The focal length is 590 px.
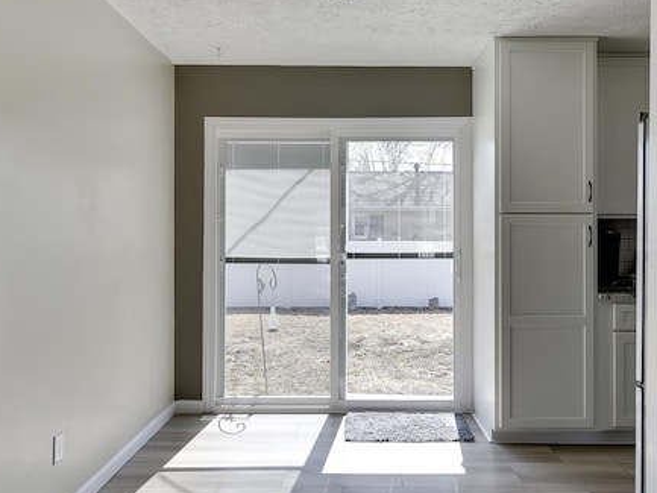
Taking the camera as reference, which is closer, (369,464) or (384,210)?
(369,464)

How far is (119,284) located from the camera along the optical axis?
3.36 metres

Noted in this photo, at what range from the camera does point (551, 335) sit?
3.61 metres

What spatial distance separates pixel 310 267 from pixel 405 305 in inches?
30.2

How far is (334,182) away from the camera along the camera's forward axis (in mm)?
4393

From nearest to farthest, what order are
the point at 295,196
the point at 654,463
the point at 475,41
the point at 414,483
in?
the point at 654,463 < the point at 414,483 < the point at 475,41 < the point at 295,196

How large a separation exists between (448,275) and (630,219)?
4.26 ft

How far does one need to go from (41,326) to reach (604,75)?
11.6ft

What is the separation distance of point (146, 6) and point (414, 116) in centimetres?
194

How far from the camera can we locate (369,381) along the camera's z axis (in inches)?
173

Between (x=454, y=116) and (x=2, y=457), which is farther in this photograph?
(x=454, y=116)

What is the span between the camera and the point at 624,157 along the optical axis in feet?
12.2

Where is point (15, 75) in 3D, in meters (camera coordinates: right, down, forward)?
(-1.19, -0.66, 2.36)

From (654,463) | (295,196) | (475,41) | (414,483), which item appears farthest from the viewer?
(295,196)

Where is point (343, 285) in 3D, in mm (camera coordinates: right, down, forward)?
(117, 294, 4396)

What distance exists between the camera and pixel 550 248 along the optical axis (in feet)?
11.8

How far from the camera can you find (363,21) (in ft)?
11.2

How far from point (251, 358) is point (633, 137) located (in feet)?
10.1

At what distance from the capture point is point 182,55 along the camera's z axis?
4.16m

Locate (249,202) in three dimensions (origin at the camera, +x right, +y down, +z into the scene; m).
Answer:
(-0.58, -0.33, 4.48)

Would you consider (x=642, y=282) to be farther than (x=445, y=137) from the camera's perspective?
No

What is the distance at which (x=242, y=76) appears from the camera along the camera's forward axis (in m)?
4.37

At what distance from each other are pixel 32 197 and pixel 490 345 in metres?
2.69
